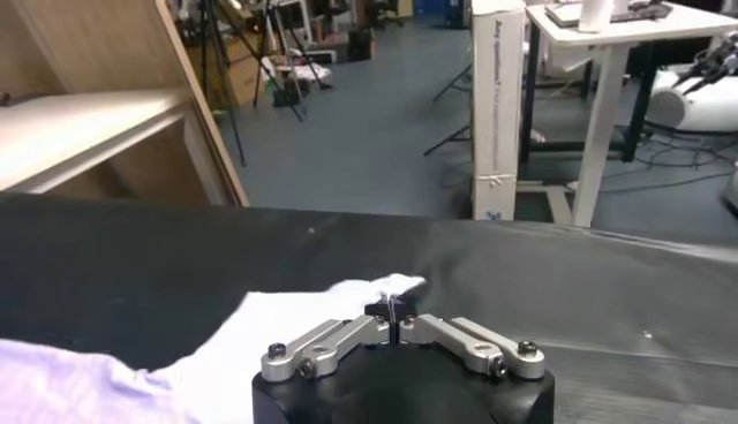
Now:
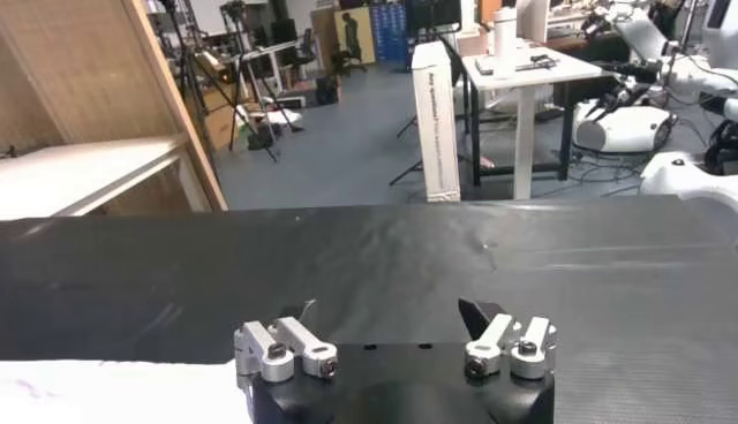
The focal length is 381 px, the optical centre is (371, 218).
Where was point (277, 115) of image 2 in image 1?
[305, 70]
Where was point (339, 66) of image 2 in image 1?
[374, 18]
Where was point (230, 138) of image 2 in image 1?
[254, 93]
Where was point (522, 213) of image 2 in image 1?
[699, 265]
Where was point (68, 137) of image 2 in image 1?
[69, 85]
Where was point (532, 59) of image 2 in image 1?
[631, 7]
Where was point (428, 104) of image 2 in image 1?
[490, 63]
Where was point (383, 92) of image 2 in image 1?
[420, 49]
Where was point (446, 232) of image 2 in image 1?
[561, 289]
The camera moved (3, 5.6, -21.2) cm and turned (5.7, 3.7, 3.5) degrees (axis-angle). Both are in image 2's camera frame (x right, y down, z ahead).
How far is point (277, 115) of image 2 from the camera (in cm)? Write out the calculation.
Match in image 1: (305, 70)
Lens distortion: small
Corrected for the turn = (305, 70) rotated by (-5.7, -3.7, -3.5) degrees = (274, 115)
Parallax in x = 274 - 277 = -3 px, too small to triangulate
Estimated depth: about 444.6 cm
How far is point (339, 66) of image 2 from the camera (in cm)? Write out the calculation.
Match in image 1: (374, 18)
Lens distortion: small
Corrected for the turn = (374, 18) rotated by (-5.7, -3.7, -3.5) degrees = (339, 65)
Parallax in y = 65 - 66 = -1 px, too small to triangulate
Estimated depth: about 659.0 cm
